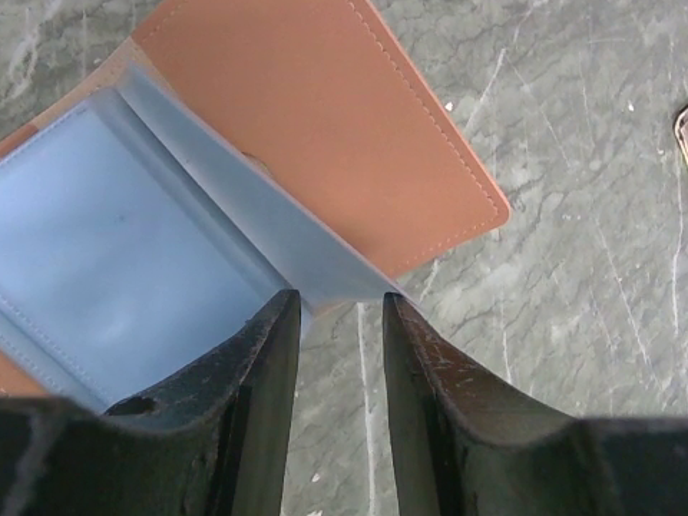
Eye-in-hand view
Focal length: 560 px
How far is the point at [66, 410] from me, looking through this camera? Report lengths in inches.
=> 1.4
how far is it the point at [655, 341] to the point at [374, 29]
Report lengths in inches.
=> 10.5
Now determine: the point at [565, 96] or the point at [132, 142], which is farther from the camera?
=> point at [565, 96]
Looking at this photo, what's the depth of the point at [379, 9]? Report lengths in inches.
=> 8.6
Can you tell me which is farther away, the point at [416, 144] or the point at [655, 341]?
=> point at [655, 341]
